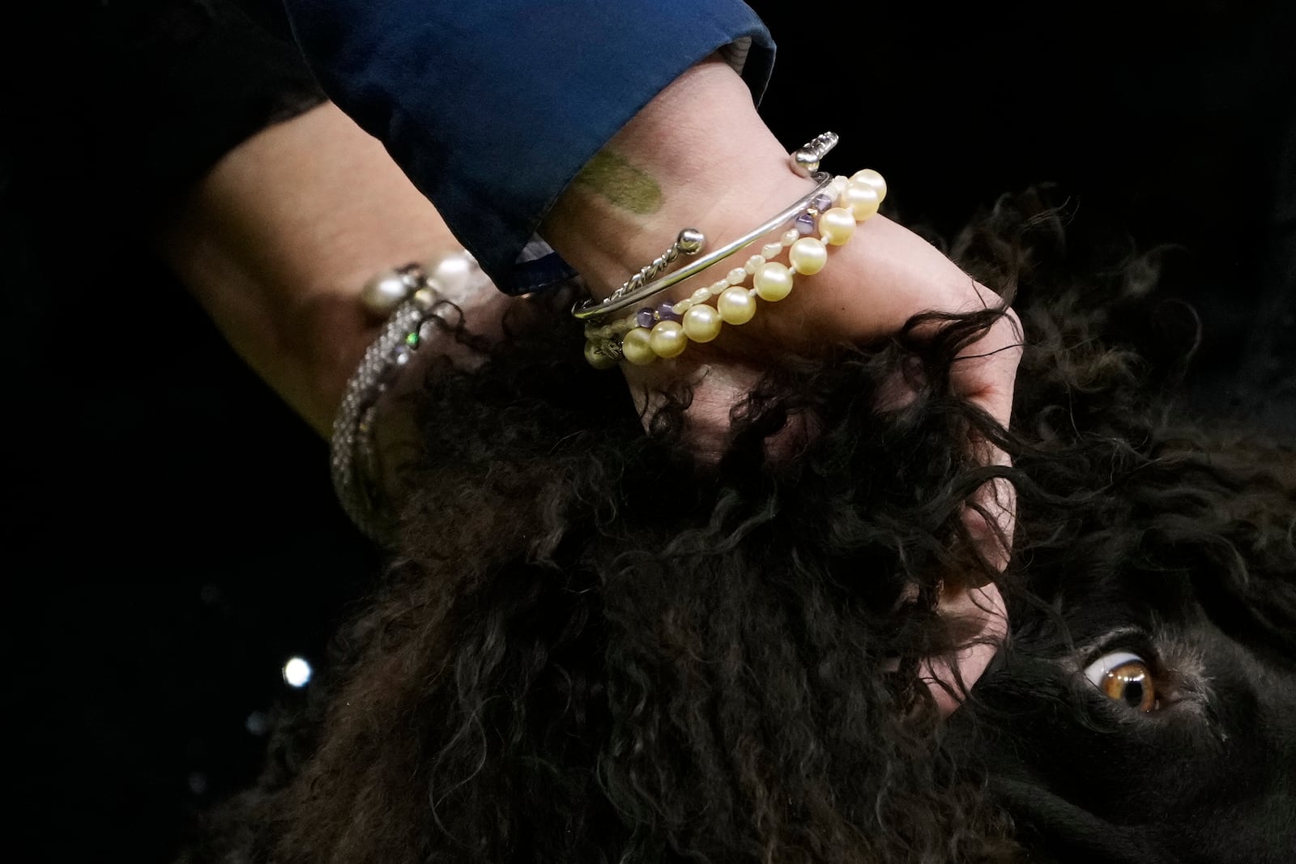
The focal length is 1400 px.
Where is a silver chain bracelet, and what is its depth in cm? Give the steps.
Pixel: (381, 373)
Endpoints: (347, 516), (423, 267)
Span in the image = sqrt((423 - 347)^2 + (516 - 267)^2) = 260 px
True span ≈ 6.6 cm
Distance = focal length * true span / span in the image = 1400 * 6.6 / 260 = 35.5 cm
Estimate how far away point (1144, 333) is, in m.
0.362
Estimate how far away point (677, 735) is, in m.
0.258
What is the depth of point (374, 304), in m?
0.356
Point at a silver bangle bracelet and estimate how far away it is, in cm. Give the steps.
Pixel: (697, 241)
Endpoints: (577, 319), (836, 142)
Span in the image = sqrt((836 - 577)^2 + (319 - 142)^2) = 314 px
True span ≈ 5.9 cm
Distance = focal length * true span / span in the image = 1400 * 5.9 / 314 = 26.3 cm
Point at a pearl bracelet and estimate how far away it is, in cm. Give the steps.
Pixel: (732, 287)
Endpoints: (598, 368), (885, 189)
Span in the image = sqrt((885 - 598)^2 + (368 - 189)^2) = 338 px
True span ≈ 6.3 cm
Distance = focal length * true span / span in the image = 1400 * 6.3 / 338 = 26.1 cm
